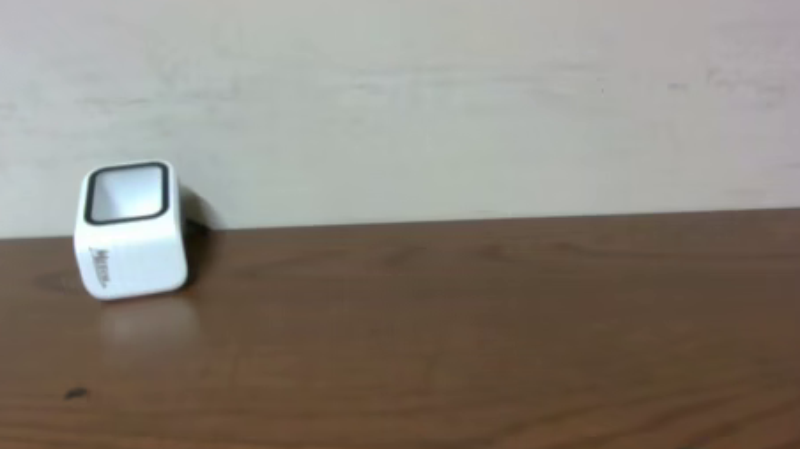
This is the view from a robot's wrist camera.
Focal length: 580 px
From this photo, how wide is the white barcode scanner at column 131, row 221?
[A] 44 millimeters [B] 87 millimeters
[B]
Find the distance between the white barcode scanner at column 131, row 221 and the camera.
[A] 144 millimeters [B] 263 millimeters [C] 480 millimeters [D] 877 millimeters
[C]
